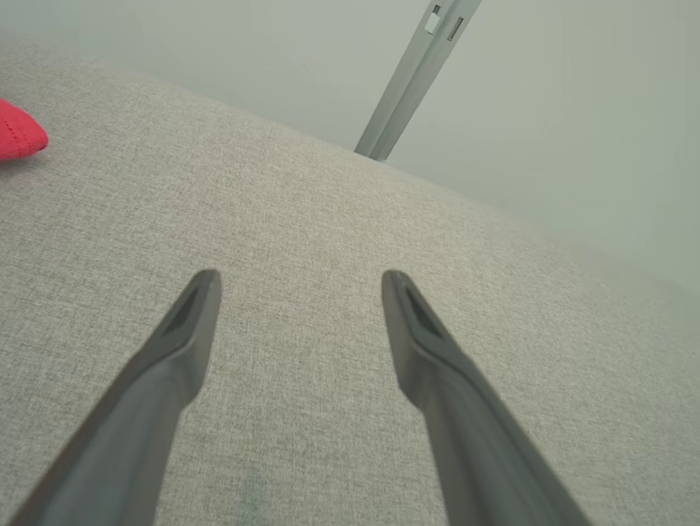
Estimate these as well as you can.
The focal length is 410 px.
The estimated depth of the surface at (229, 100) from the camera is 67.2 centimeters.
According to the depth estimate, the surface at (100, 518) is 5.0 centimeters from the camera.
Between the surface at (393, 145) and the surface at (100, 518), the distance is 77.3 centimeters.
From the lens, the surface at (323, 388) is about 19.4 centimeters away.
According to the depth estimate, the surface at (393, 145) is 77.1 centimeters from the camera.
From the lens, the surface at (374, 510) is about 16.9 centimeters away.
